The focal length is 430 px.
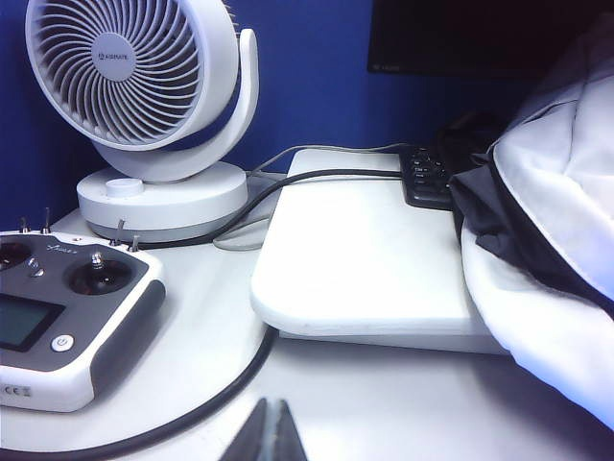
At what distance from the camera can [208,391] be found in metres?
0.309

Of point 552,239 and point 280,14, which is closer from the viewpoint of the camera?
point 552,239

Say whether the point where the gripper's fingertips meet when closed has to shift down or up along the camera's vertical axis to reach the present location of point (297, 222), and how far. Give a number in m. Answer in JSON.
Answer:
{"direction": "up", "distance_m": 0.047}

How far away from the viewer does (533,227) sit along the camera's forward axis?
0.287 m

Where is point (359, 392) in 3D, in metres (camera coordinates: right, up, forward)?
(0.032, -0.116, 0.316)

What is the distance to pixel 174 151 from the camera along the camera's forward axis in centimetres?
52.2

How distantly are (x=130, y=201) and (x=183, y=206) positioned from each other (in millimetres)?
57

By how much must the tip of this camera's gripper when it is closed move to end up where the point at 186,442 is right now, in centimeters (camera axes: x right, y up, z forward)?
(-7.1, -9.4, 17.9)

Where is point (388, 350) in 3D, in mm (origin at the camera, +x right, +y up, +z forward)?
(59, -97, 356)

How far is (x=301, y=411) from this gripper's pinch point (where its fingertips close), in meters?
0.221

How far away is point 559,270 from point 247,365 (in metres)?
0.224

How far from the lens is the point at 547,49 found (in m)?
0.519

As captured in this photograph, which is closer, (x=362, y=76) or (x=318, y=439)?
(x=318, y=439)

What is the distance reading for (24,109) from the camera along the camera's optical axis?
46.9 cm

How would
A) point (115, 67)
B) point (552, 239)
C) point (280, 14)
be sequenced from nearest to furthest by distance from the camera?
point (552, 239)
point (115, 67)
point (280, 14)

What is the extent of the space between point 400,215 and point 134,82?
309 mm

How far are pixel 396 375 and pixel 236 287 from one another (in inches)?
6.95

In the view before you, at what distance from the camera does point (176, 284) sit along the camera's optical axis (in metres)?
0.428

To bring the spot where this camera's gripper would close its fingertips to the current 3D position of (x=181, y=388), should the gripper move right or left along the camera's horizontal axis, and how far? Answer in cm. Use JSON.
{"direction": "left", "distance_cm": 8.5}

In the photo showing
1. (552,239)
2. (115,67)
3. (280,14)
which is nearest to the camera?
(552,239)

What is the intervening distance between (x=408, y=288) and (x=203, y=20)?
0.318 meters

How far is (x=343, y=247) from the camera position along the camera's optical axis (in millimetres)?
396

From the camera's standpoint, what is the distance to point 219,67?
17.89 inches

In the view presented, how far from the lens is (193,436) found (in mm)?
277

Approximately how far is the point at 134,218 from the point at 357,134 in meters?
0.380

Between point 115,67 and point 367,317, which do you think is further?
point 115,67

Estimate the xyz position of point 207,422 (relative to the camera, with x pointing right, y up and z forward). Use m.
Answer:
(-0.070, -0.125, 0.287)
